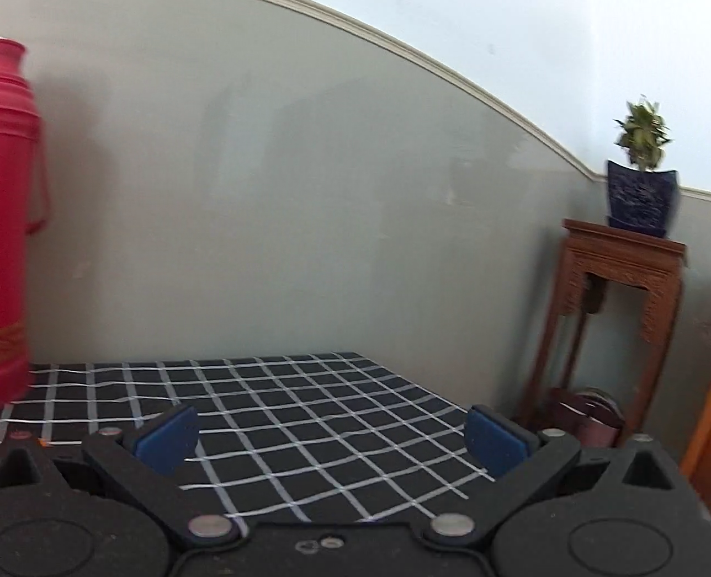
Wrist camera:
I'd like the distance from the camera to the spot at <589, 198>. Give it in millimeters. Digits only.
1166

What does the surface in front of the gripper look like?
Black with a white grid pattern

How far away from the viewer does the spot at <191, 280> sit, in millimeters? Digits only.
504

Need depth of the wooden stand at <574, 282> from the camera. Give it in millimeters. Digits only.
861

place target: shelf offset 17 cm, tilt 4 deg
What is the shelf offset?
17 cm

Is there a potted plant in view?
Yes, there is a potted plant on the right.

Looking at this photo, what's the depth of the spot at <661, 299>, in millimeters? Digits only.
680

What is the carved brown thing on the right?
It is a tall wooden stand.

